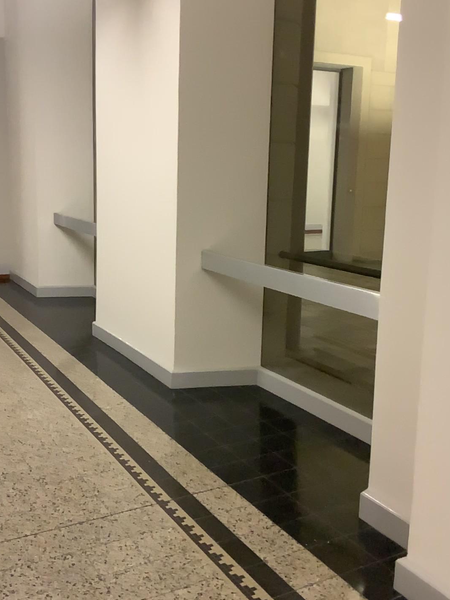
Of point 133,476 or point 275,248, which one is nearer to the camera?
point 133,476

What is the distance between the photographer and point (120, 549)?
2.71 metres

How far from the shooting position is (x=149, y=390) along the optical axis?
4552mm

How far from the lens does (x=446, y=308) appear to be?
222cm

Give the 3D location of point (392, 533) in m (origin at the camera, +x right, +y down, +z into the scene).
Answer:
(0.66, 0.92, 2.71)

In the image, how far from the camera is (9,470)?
3.33 metres

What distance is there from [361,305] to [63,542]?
5.45 feet

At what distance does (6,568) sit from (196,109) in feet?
9.67

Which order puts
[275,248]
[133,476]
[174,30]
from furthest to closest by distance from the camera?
[275,248] > [174,30] > [133,476]

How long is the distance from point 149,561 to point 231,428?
4.57 ft

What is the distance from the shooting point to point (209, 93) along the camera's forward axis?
170 inches

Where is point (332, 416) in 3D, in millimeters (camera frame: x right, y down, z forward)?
(632, 681, 4003)

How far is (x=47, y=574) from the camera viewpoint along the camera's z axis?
2519mm

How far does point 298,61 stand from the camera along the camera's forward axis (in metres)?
4.60

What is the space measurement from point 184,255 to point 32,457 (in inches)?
65.8

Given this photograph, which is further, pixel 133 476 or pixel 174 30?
pixel 174 30

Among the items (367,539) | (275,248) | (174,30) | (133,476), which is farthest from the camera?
(275,248)

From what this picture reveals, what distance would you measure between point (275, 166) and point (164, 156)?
0.76 m

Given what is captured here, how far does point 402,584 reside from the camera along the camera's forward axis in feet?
8.09

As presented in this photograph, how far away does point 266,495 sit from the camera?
10.4 ft

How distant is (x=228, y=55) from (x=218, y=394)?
2.23m

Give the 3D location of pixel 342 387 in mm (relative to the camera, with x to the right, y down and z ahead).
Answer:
(763, 570, 4432)
